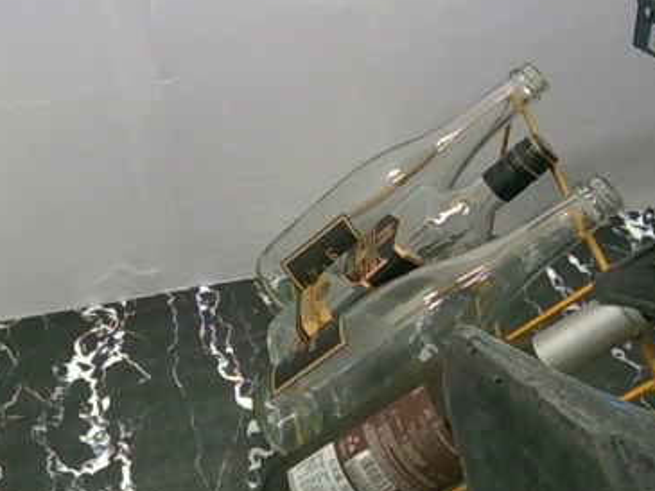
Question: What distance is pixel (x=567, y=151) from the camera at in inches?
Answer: Looks like 33.6in.

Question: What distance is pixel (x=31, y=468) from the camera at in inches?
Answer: Looks like 24.2in.

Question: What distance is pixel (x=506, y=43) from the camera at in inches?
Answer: Looks like 29.9in.

